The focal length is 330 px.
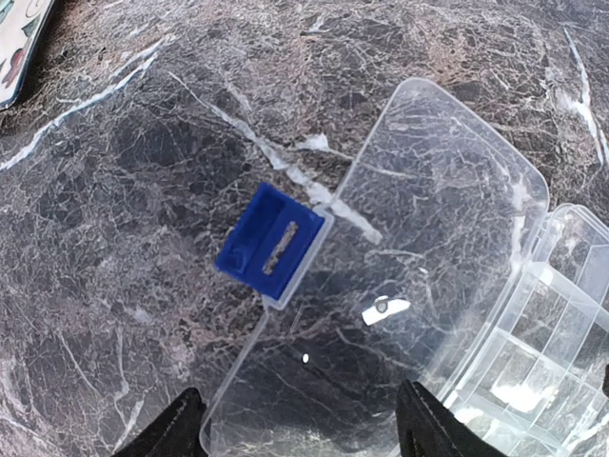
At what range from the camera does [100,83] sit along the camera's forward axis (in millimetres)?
138

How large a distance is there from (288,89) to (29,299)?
0.571ft

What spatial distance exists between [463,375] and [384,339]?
0.03 m

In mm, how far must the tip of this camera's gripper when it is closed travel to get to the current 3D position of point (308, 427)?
26

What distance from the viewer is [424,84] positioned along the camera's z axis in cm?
11.1

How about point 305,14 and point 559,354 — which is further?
point 305,14

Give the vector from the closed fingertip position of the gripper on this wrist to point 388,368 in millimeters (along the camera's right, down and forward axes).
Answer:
(30, -5, 13)

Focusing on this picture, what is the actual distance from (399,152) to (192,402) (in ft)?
0.35

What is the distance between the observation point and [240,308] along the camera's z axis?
116 millimetres

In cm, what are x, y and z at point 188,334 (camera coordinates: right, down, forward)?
(-4.2, 4.1, 11.9)

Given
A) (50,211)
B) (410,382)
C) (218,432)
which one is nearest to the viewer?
(410,382)

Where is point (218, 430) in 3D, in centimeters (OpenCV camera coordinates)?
(-3.2, 8.2, 11.4)

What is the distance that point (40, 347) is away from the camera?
0.13 m

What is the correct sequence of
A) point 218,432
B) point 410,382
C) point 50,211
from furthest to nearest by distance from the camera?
point 50,211
point 218,432
point 410,382

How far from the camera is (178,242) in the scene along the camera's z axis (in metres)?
0.12

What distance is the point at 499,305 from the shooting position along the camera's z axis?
0.10 m

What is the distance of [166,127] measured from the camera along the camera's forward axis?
12.8 cm

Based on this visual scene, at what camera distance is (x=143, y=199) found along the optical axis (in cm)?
12.7

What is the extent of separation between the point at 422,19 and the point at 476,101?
44mm

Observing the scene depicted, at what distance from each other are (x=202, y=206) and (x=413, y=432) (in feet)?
0.35

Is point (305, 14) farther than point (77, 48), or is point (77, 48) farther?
point (77, 48)

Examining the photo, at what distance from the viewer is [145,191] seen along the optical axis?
0.416 ft

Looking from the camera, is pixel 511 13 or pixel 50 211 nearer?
pixel 511 13

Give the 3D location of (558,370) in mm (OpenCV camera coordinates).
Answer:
(105, 56, 93)

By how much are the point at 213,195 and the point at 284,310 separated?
0.166 feet

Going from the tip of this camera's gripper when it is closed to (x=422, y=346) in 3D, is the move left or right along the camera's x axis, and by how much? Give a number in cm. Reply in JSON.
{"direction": "right", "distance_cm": 4.2}

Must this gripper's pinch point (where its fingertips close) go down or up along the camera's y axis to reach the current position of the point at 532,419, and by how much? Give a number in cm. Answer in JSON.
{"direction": "down", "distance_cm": 2.3}
